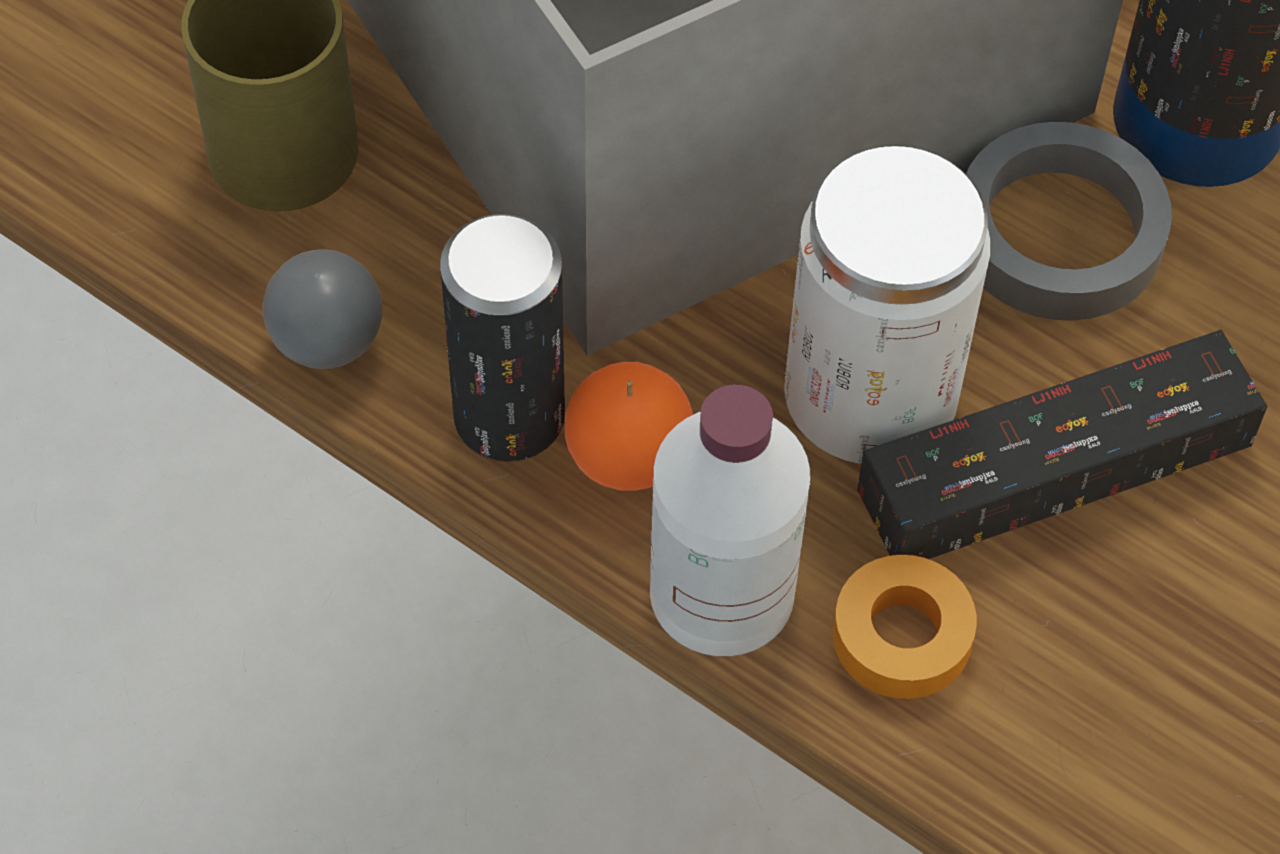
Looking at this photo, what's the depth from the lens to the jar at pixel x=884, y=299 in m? 1.17
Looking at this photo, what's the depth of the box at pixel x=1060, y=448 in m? 1.25
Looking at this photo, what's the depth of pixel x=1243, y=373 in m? 1.27
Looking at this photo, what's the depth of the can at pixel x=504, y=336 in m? 1.19
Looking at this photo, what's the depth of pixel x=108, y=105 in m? 1.40
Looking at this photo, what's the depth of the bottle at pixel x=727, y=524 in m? 1.14
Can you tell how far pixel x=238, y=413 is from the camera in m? 2.35
